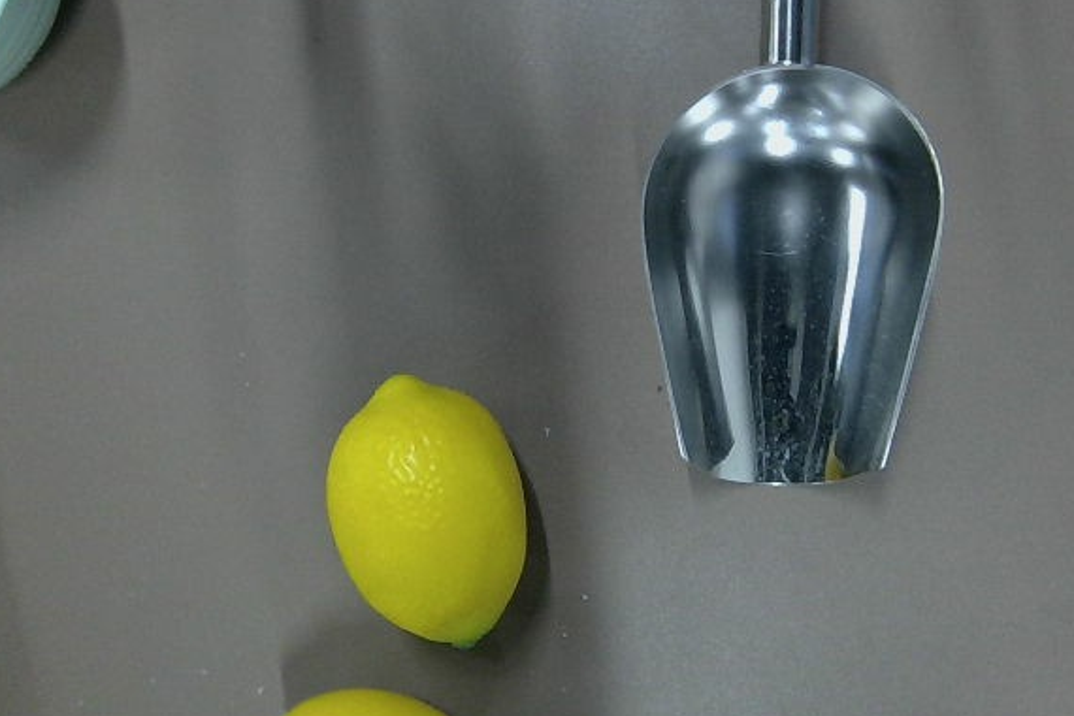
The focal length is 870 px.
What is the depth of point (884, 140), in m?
0.28
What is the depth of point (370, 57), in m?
0.34
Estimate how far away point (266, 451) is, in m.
0.35
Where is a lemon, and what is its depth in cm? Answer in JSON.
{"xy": [423, 487], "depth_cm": 27.6}
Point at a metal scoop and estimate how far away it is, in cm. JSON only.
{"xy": [792, 196], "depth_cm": 28.4}
